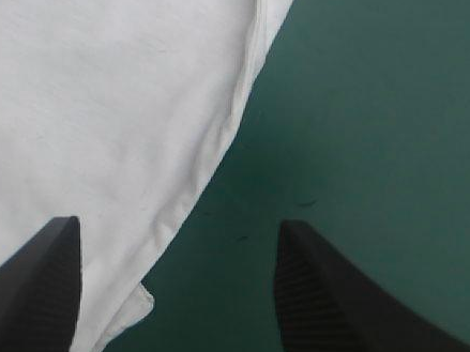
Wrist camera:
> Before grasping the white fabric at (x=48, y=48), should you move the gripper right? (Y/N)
N
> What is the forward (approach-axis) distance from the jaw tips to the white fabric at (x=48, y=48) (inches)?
5.3in
